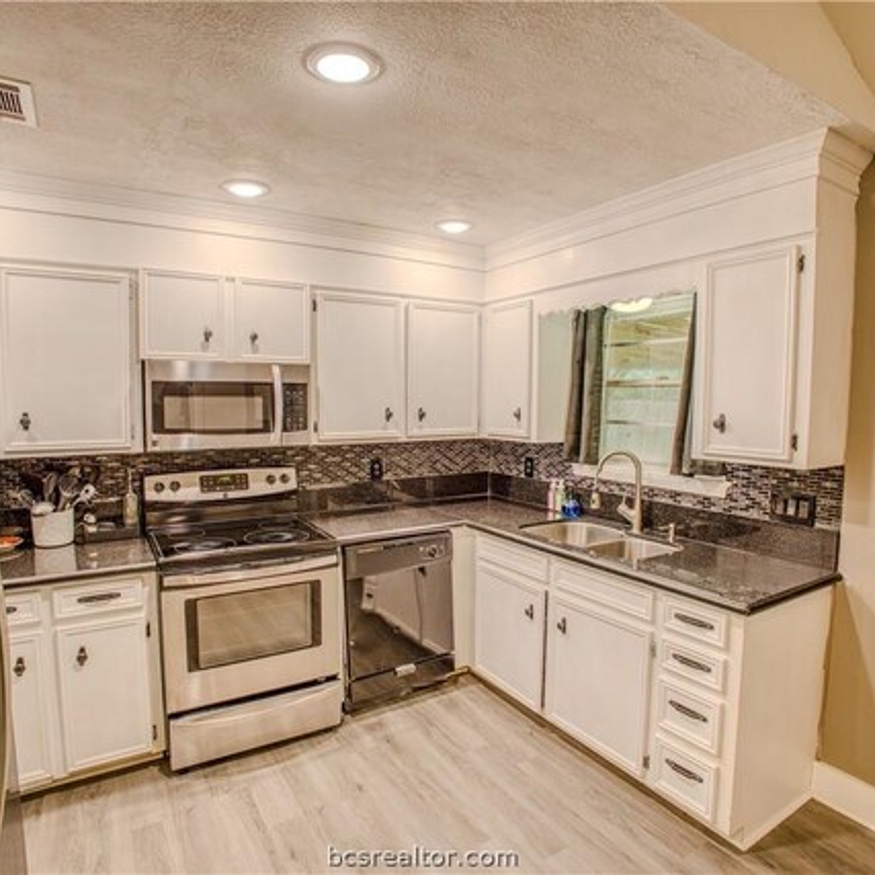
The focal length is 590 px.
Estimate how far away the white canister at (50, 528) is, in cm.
259.2
